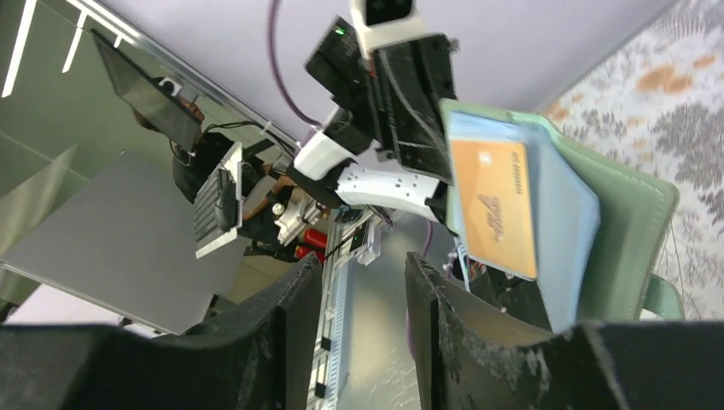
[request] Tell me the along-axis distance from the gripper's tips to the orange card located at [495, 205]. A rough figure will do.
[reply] 0.06 m forward.
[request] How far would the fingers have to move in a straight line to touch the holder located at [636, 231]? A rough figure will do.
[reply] 0.10 m away.
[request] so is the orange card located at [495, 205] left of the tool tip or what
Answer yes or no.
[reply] No
